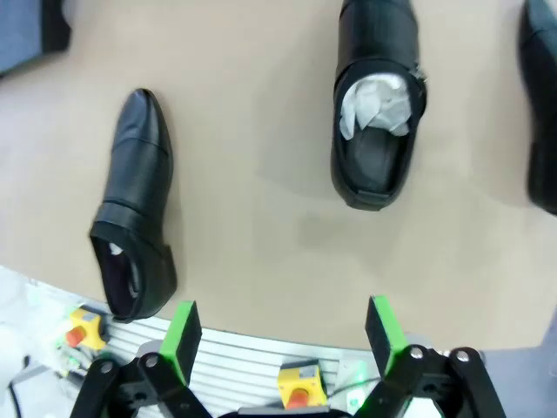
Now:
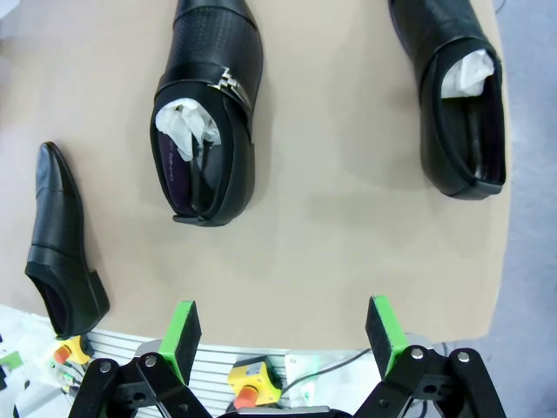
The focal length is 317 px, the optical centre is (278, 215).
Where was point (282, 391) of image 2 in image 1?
[327, 396]
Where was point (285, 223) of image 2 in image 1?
[410, 220]
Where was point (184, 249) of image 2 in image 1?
[296, 234]
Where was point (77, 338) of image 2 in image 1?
[98, 321]
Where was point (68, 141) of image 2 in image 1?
[168, 93]
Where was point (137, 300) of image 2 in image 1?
[216, 285]
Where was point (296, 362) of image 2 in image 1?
[346, 368]
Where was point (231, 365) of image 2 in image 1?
[278, 367]
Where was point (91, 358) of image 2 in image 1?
[106, 345]
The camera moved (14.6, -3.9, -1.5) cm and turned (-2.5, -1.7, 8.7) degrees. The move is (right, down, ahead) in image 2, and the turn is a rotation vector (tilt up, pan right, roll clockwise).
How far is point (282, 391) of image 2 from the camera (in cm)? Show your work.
Same point in image 1: (327, 396)
Lens distortion: too large to triangulate
Depth ~ 54.6 cm
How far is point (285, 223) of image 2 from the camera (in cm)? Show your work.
Same point in image 1: (410, 220)
Lens distortion: too large to triangulate
Depth ~ 33.9 cm
